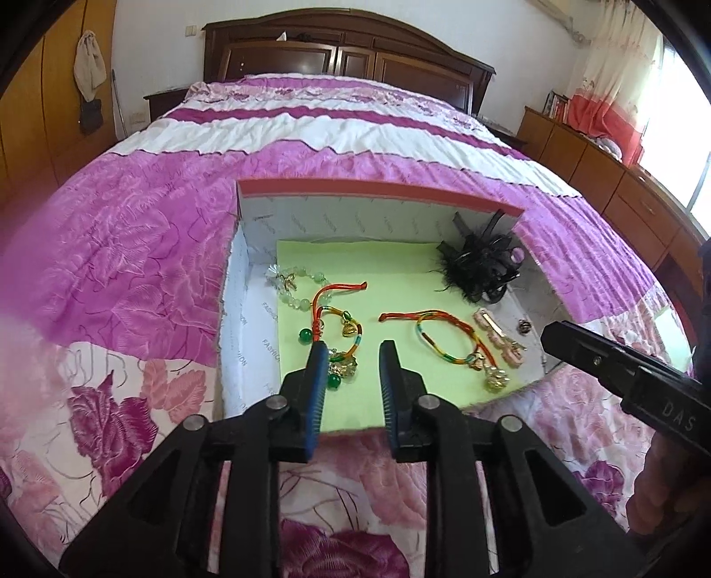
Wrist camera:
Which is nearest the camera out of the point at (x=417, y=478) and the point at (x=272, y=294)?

point at (x=417, y=478)

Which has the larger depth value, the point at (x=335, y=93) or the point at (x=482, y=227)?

point at (x=335, y=93)

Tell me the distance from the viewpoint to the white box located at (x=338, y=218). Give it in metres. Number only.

0.222

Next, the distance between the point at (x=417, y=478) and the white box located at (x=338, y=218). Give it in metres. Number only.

0.203

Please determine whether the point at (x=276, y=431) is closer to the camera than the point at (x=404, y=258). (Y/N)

Y

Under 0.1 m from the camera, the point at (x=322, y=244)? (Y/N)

N

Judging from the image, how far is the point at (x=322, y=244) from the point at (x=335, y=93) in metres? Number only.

1.138

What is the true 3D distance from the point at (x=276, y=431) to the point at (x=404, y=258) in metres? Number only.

0.215

